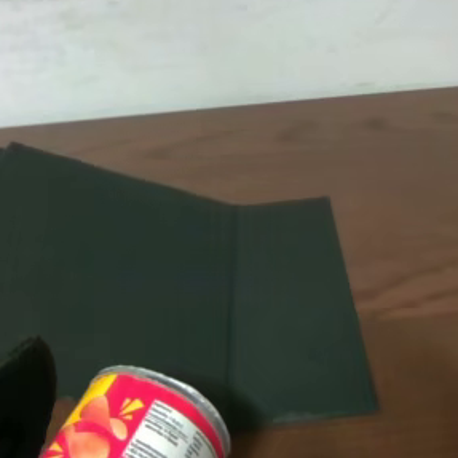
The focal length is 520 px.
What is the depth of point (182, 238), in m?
0.368
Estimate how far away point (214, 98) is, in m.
0.618
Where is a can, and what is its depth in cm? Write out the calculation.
Pixel: (144, 426)
Edges: (67, 419), (222, 419)
Apparent size = 222 - 67 = 155 px
Real size: about 6.0 cm
Depth = focal length * real size / apparent size = 520 * 6.0 / 155 = 20.1 cm
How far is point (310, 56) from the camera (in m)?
0.596
